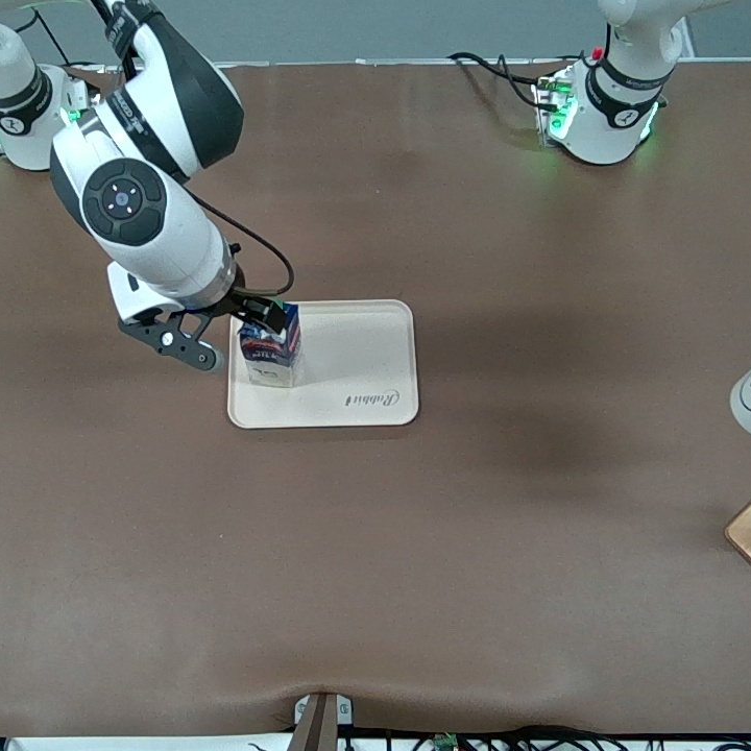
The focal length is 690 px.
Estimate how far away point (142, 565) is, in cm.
103.5
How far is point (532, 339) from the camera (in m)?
1.146
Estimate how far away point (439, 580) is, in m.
1.012
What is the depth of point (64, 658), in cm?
98.8
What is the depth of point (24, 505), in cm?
107.1
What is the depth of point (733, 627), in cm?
98.3
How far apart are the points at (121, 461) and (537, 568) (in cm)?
65.7
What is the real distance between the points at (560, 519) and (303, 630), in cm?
41.8
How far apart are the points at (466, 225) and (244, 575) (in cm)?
70.9
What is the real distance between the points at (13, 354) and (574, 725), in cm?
102.9
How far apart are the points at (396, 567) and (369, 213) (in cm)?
61.4
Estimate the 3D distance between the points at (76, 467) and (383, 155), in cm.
77.1
